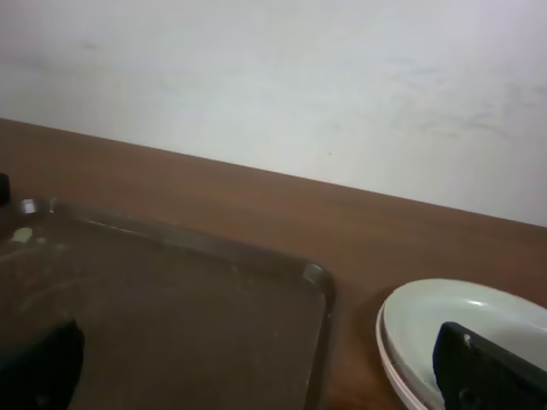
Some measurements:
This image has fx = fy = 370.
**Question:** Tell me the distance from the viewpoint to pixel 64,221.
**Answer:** 445 millimeters

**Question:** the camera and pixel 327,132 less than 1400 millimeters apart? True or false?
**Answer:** true

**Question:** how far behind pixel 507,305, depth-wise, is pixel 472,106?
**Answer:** 153 millimeters

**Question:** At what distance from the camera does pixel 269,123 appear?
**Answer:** 626 millimeters

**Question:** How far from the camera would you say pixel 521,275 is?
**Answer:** 456 millimeters

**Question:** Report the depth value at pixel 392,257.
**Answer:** 459 millimeters

